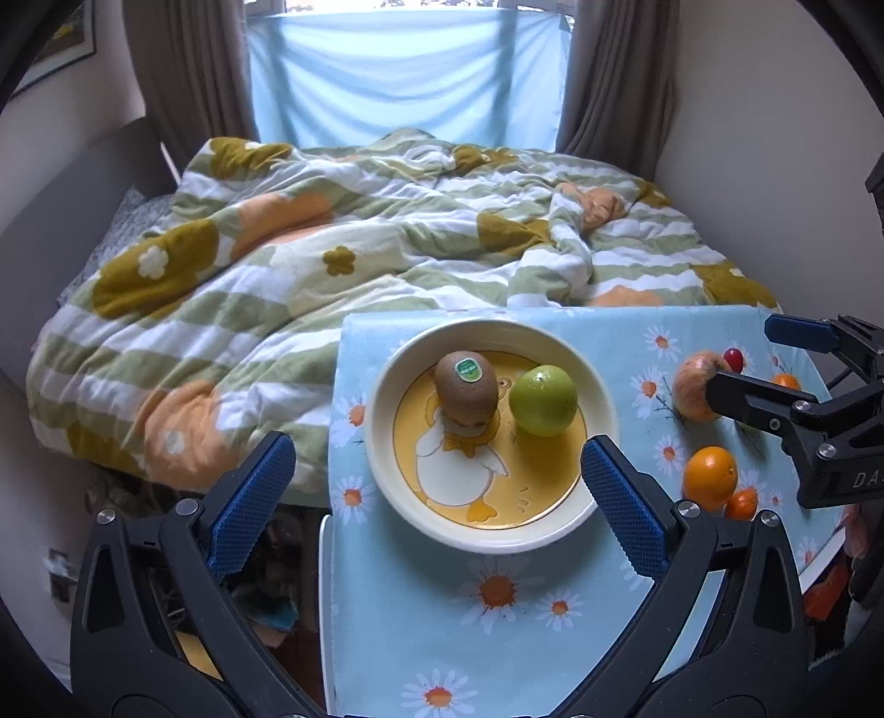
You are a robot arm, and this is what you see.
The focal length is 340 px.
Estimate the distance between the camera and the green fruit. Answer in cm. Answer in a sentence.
It's 23.6 centimetres away.
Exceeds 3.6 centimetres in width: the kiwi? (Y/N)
Y
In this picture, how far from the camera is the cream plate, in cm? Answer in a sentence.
Its depth is about 30.9 centimetres.
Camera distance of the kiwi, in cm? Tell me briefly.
Approximately 25.9 centimetres.
